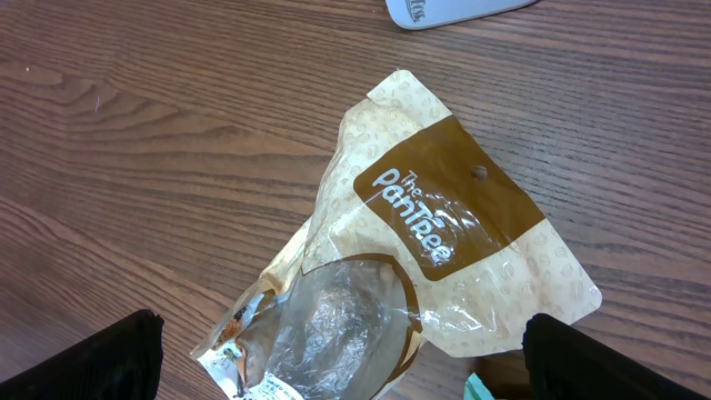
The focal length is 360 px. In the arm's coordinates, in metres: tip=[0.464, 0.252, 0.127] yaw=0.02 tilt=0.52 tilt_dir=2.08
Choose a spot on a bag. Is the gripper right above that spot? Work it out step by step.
Bag: at (422, 223)
Spot straight below the gripper: (398, 274)
Offset right in the image ≈ 0.012 m
Offset up in the image ≈ 0.026 m
Image right, in the arm's axes = (cos(yaw), sin(yaw)) = (cos(0.02), sin(0.02)) = (1.000, 0.020)
Image up, in the arm's axes = (-sin(yaw), cos(yaw)) = (-0.020, 1.000)
Move = offset right · image right + offset up · image up = 0.012 · (1.000, 0.020) + 0.026 · (-0.020, 1.000) = (0.011, 0.026) m
Goal = tip + move = (0.464, 0.252) + (0.011, 0.026) = (0.475, 0.278) m
Length of the move = √(0.011² + 0.026²) = 0.028 m
Lined up (within 0.02 m)? 0.028 ≥ 0.02, so no
